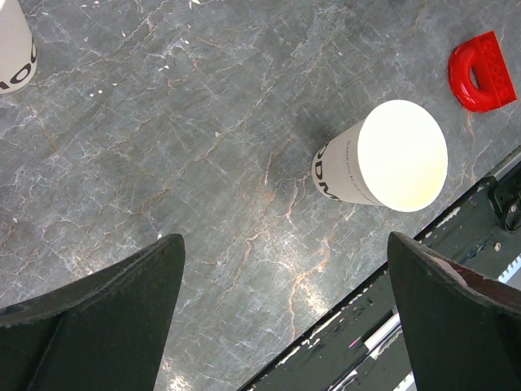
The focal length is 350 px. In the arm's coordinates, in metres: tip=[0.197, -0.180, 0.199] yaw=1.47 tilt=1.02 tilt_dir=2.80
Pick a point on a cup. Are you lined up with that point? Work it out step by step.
Cup: at (380, 166)
Going straight down, the gripper lands at: (211, 235)
Offset right in the image ≈ 0.110 m
Offset up in the image ≈ 0.052 m
Image right, in the arm's axes = (cos(yaw), sin(yaw)) = (cos(1.47), sin(1.47)) = (0.101, 0.995)
Image up, in the arm's axes = (-sin(yaw), cos(yaw)) = (-0.995, 0.101)
Move = offset right * image right + offset up * image up = 0.110 * (0.101, 0.995) + 0.052 * (-0.995, 0.101) = (-0.041, 0.115) m
Target = tip + move = (0.197, -0.180) + (-0.041, 0.115) = (0.156, -0.065) m
Length of the move = sqrt((-0.041)^2 + 0.115^2) = 0.122 m
Lined up (within 0.02 m)? 0.122 >= 0.02, so no
